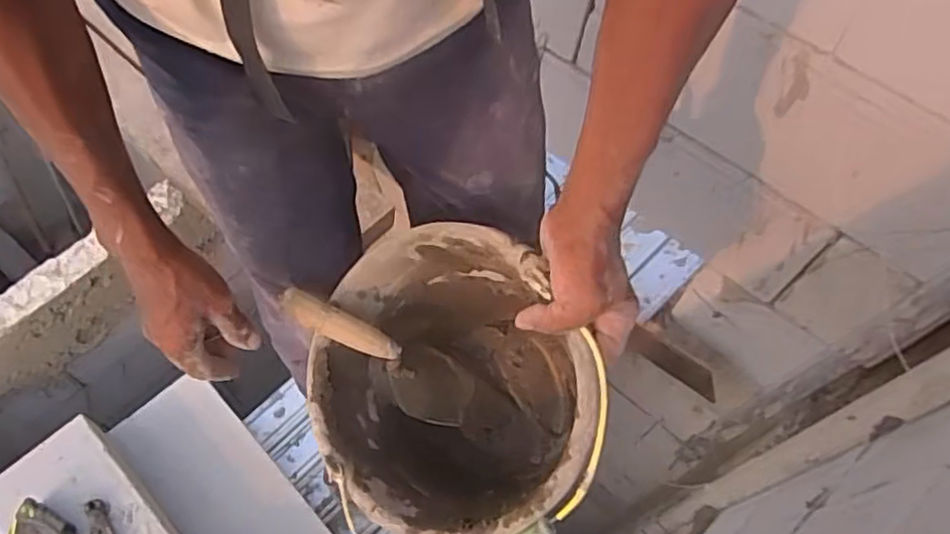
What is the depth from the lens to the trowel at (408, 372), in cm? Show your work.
Edges: (282, 304), (471, 399)
True span across the line of sight ≈ 21.6 cm
Span in the image = √((471 - 282)² + (399 - 304)²) = 212 px
Focal length ≈ 680 px
Distance = focal length · true span / span in the image = 680 · 21.6 / 212 = 69.3 cm
